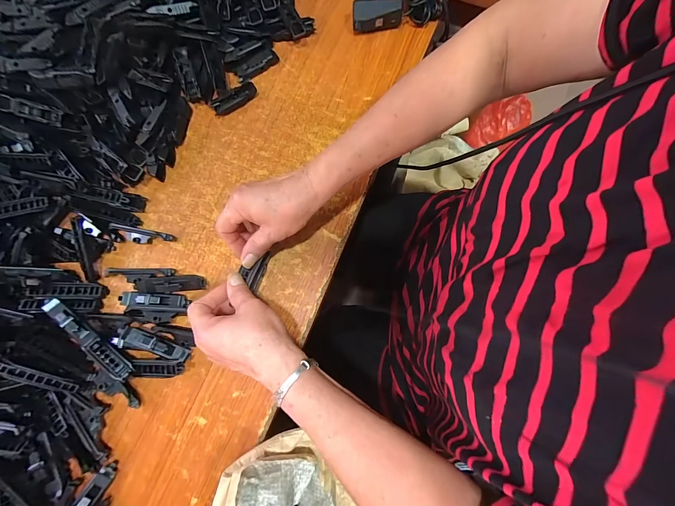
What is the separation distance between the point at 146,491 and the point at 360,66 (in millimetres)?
587

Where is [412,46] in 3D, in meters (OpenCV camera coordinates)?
(0.110, -0.304, 0.442)

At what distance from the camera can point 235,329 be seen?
0.921 ft

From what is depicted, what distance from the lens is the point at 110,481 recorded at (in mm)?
322

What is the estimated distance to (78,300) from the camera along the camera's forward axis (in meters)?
0.36

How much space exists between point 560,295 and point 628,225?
0.05 m

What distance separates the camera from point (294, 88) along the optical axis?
0.43 m

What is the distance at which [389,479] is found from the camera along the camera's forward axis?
23.2cm

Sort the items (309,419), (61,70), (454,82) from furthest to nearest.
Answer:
(61,70), (454,82), (309,419)

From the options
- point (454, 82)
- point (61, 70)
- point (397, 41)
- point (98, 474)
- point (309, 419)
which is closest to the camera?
point (309, 419)

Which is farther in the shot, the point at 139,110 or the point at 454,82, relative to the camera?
the point at 139,110

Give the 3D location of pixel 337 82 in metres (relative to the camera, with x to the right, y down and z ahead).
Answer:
(0.000, -0.245, 0.433)

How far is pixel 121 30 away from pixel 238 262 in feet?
1.10

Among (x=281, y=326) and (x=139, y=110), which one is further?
(x=139, y=110)

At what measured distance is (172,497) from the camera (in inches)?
12.65

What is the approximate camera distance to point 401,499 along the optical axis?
0.743 feet

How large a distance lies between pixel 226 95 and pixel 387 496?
19.02 inches

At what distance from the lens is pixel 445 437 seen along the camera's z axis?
28.0cm

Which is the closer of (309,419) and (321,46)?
(309,419)

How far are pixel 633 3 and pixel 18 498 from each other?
629mm

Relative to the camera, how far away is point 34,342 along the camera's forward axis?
13.10 inches

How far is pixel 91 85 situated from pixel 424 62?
404 millimetres

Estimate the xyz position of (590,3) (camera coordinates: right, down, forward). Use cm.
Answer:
(16.5, -16.3, 19.6)
